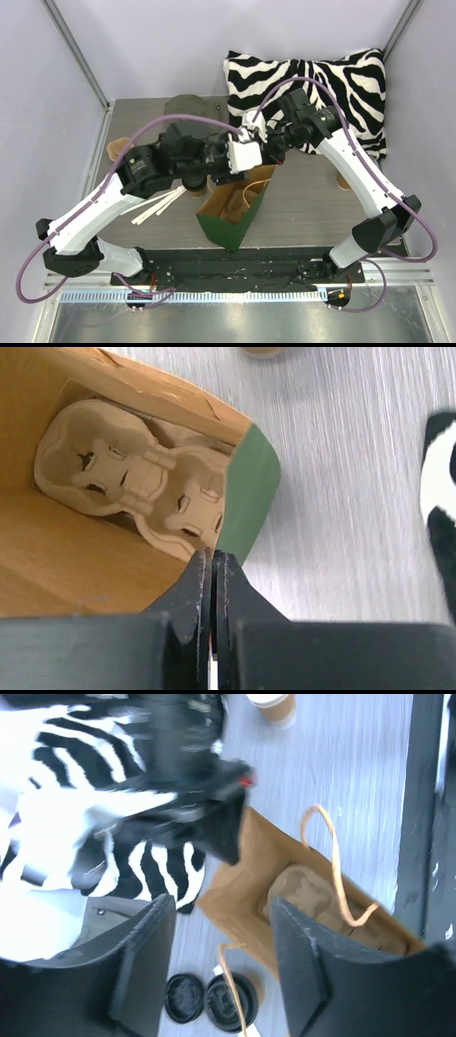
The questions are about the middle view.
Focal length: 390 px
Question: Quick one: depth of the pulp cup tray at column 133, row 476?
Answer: The pulp cup tray at column 133, row 476 sits 361 millimetres from the camera.

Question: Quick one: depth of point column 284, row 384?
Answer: Point column 284, row 384 sits 397 millimetres from the camera.

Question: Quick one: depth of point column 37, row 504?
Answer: Point column 37, row 504 sits 315 millimetres from the camera.

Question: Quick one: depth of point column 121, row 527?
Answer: Point column 121, row 527 sits 363 millimetres from the camera.

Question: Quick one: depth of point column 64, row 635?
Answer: Point column 64, row 635 sits 34 millimetres from the camera.

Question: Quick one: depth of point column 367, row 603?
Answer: Point column 367, row 603 sits 401 millimetres from the camera.

